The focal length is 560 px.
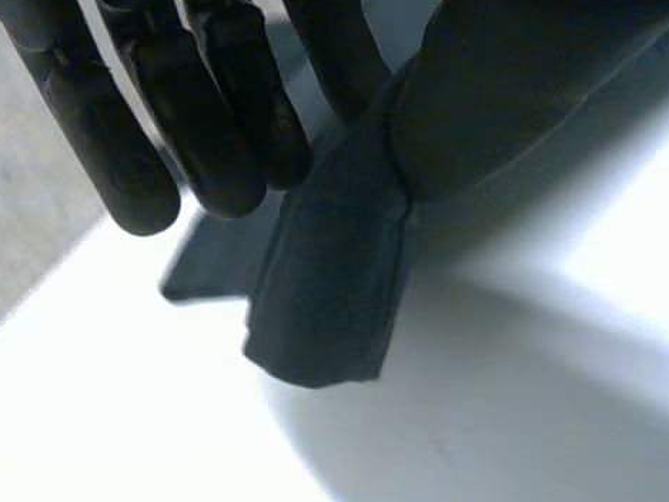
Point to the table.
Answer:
[120, 445]

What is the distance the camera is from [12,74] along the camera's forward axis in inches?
20.14

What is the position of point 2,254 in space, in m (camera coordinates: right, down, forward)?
(-0.337, 0.004, 0.543)

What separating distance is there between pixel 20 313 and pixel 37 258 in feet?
0.196

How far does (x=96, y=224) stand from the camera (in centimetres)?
58.0

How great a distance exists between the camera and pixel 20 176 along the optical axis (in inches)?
21.10

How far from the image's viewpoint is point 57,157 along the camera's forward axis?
0.550 meters

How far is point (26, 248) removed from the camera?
0.554 meters

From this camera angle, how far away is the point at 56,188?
0.556 meters

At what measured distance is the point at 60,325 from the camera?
46.0 cm

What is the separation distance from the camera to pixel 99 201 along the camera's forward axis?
1.908ft

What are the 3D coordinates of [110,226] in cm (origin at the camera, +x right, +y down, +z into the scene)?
(-22.8, -2.5, 55.3)
